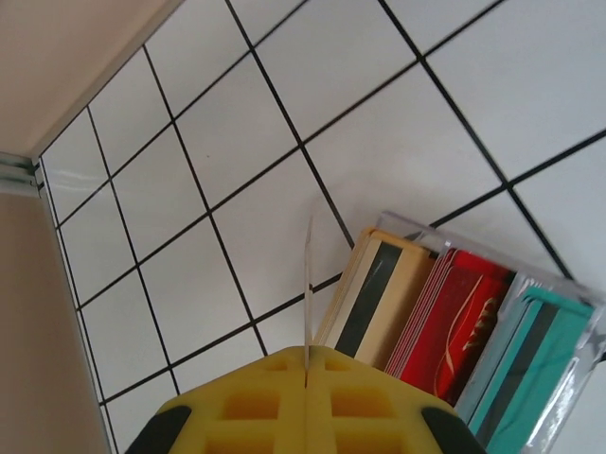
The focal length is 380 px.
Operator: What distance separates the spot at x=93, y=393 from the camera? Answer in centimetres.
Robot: 37.3 centimeters
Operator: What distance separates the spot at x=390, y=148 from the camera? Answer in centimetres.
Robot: 24.9 centimeters
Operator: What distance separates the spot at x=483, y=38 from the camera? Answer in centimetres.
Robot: 22.6 centimeters
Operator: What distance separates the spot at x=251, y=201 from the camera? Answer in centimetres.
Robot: 29.8 centimeters
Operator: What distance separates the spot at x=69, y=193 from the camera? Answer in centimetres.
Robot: 41.6 centimeters
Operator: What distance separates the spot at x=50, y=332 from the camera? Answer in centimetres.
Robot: 41.1 centimeters
